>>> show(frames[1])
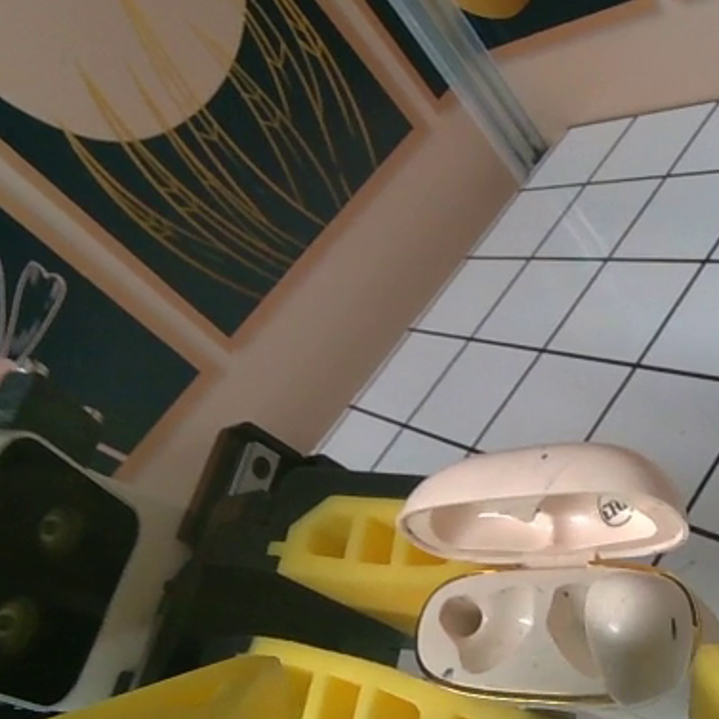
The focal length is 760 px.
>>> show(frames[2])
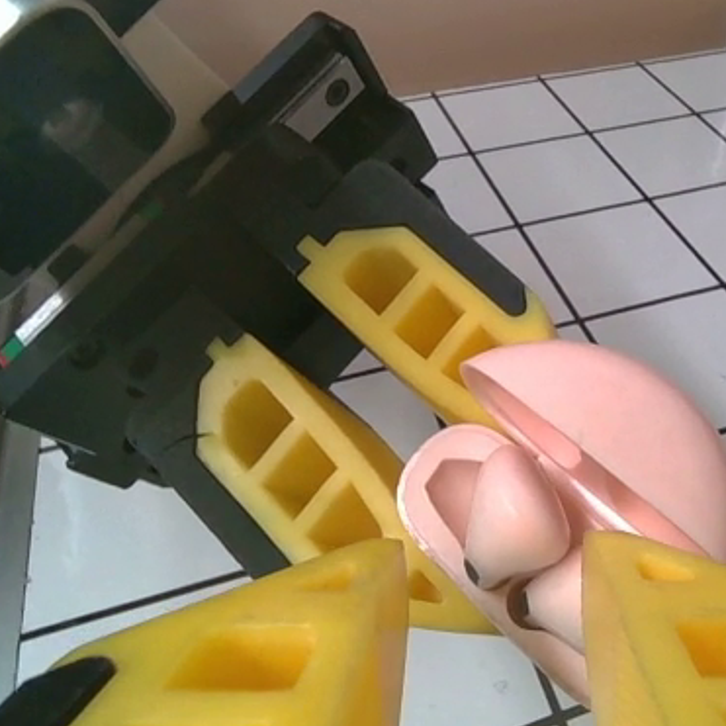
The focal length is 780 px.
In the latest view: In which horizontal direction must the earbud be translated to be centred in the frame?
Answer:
left
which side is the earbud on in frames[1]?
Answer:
right
